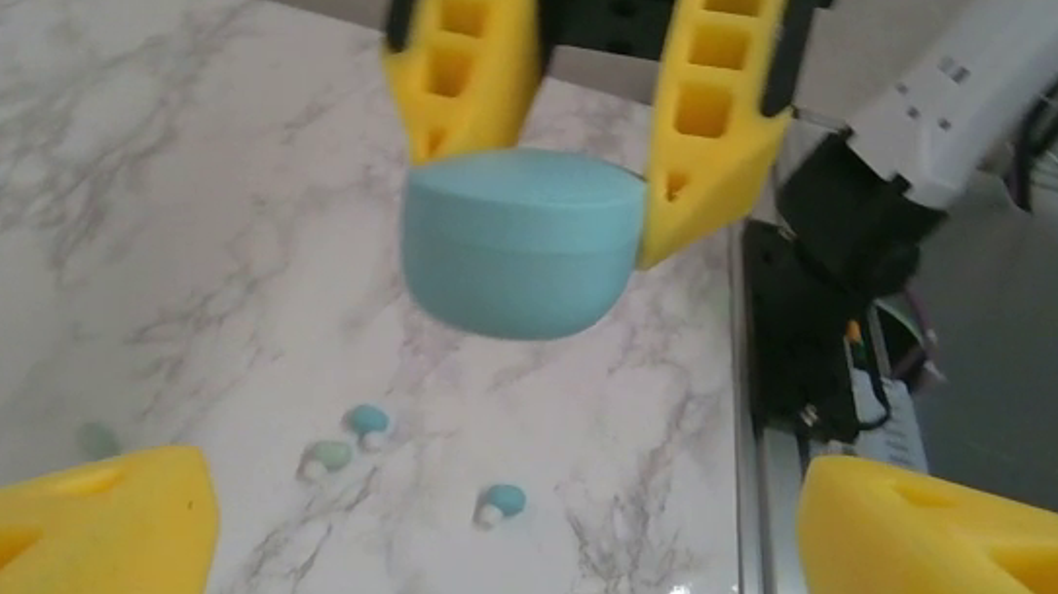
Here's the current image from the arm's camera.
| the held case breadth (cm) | 3.9 |
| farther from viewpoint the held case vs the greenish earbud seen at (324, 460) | greenish earbud |
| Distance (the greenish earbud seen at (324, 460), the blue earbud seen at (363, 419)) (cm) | 3.1 |
